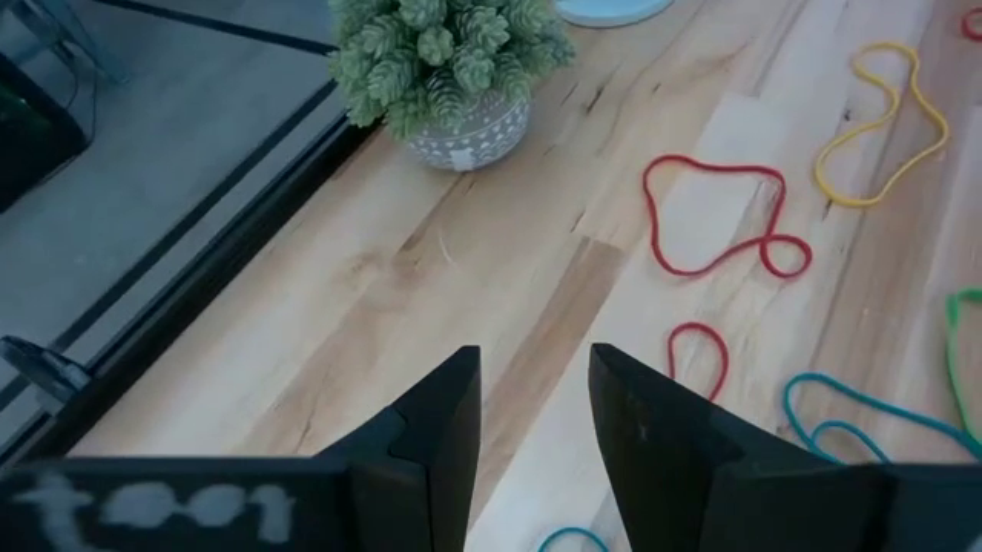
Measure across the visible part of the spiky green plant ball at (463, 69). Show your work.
Real size ≈ 13.3 cm
Edge pixels: (329, 69), (554, 69)
Apparent size = 554 − 329 = 225 px
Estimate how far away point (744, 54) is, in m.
0.35
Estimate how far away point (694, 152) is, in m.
0.31
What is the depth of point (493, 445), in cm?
23.6
